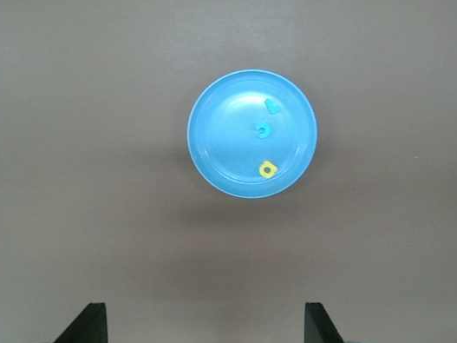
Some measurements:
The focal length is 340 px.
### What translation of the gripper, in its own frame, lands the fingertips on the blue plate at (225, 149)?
0.2 in to the right, 3.2 in up, 15.1 in forward.

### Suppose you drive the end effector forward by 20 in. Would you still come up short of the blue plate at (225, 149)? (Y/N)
N.

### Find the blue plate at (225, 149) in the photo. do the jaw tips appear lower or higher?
Lower.

